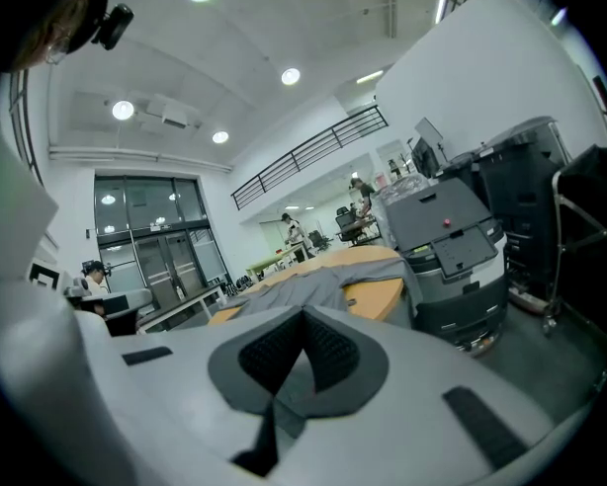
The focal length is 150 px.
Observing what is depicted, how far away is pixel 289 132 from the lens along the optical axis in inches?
173.64

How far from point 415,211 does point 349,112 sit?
682.0cm

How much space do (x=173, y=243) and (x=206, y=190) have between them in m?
2.271

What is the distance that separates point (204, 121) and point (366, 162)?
565.5 centimetres

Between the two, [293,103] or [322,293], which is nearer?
[322,293]

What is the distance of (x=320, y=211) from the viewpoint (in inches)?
305.25

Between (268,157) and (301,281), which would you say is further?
(268,157)

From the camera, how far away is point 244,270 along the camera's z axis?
17.488 feet

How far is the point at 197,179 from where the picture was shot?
4637 millimetres

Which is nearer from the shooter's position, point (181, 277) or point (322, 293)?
point (322, 293)

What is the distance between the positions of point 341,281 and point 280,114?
599.1 cm

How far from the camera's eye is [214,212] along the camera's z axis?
4826mm

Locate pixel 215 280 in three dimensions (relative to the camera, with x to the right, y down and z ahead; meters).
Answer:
(-2.982, 1.282, 4.572)

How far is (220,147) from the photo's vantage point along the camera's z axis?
5.018 metres

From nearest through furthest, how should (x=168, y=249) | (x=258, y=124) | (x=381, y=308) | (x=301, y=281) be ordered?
(x=381, y=308) < (x=301, y=281) < (x=168, y=249) < (x=258, y=124)

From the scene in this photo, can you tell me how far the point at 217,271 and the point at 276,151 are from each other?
15.422 feet

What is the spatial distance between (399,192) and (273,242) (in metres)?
6.705

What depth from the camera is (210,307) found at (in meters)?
3.850

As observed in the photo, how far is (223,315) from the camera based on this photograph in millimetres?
680

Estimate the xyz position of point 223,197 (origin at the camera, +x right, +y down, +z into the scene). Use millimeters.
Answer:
(-3189, -1814, 5383)

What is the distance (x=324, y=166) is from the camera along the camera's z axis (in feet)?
13.385

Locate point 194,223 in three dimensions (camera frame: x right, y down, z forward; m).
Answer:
(-3.657, -0.606, 4.314)

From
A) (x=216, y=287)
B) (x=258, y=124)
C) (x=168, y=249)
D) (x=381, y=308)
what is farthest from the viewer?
(x=258, y=124)
